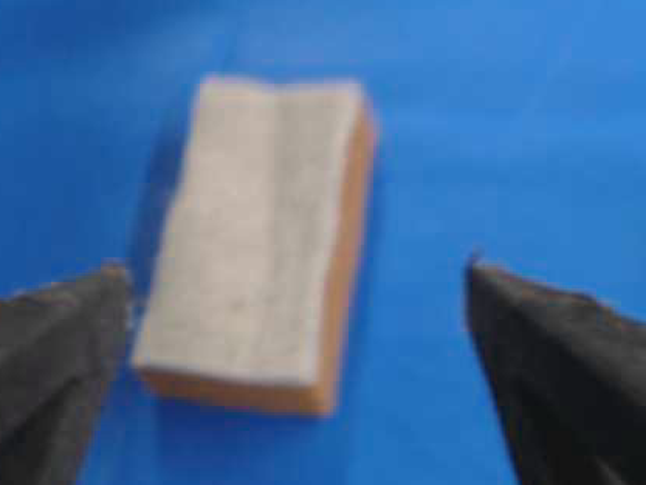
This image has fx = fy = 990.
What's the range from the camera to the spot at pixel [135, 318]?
approx. 32.4 cm
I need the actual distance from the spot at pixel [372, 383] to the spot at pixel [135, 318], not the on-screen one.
approx. 8.2 cm
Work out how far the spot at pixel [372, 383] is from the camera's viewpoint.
approx. 30.3 cm
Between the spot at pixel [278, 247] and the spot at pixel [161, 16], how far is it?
approx. 15.2 cm
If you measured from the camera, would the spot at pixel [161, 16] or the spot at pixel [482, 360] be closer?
the spot at pixel [482, 360]
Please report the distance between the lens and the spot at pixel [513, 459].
approx. 14.0 cm
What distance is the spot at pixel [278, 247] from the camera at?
approx. 28.8 cm
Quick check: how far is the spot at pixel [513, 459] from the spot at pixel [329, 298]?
approx. 14.7 cm
